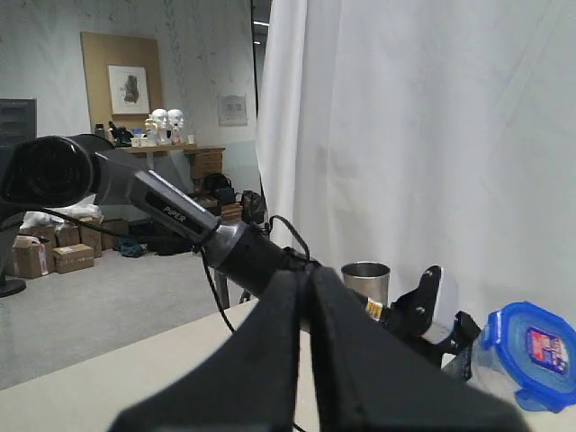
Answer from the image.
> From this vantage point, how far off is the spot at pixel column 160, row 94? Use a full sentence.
The camera sees the spot at pixel column 160, row 94 at a depth of 438 centimeters.
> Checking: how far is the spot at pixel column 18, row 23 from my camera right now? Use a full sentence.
The range from the camera to the spot at pixel column 18, row 23 is 365 centimeters.
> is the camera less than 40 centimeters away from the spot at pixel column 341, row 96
No
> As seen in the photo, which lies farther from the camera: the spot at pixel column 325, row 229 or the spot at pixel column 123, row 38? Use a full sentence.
Given the spot at pixel column 325, row 229 and the spot at pixel column 123, row 38, the farther one from the lens is the spot at pixel column 123, row 38.
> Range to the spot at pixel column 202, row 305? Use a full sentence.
The spot at pixel column 202, row 305 has a depth from the camera of 302 centimeters.
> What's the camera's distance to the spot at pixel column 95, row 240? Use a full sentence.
The spot at pixel column 95, row 240 has a depth from the camera of 423 centimeters.
